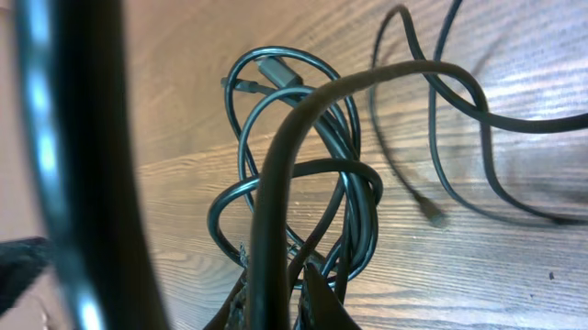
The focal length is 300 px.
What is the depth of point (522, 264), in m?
0.207
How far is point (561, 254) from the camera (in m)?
0.194
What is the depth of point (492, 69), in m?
0.214
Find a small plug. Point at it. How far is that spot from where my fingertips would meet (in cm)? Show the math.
Where the fingertips would meet: pixel (291, 272), depth ≈ 9.5 cm
Small plug: pixel (437, 219), depth ≈ 24.2 cm
Forward = object depth - fingertip depth = 24.2 - 9.5 = 14.7 cm
Right of the fingertips ≈ 11.9 cm
Down from the fingertips ≈ 1.1 cm
Straight-line distance = √(forward² + right² + down²) = √(14.7² + 11.9² + 1.1²) = 18.9 cm
